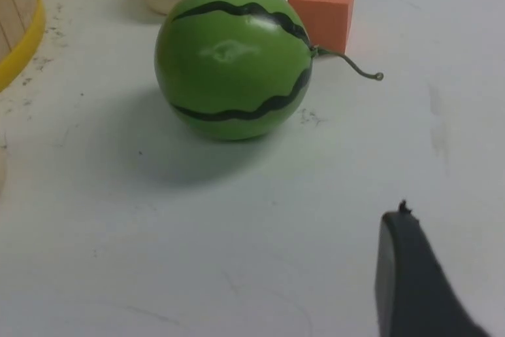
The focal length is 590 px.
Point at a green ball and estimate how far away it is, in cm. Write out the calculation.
Pixel: (234, 51)
Endpoints: (169, 102), (298, 16)
Size in the image = sqrt((298 - 169)^2 + (102 - 16)^2) = 155 px
Physical size: about 6.9 cm
Distance = focal length * physical size / size in the image = 590 * 6.9 / 155 = 26.3 cm
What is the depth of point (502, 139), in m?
0.28
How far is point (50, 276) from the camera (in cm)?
24.9
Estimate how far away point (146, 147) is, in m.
0.30
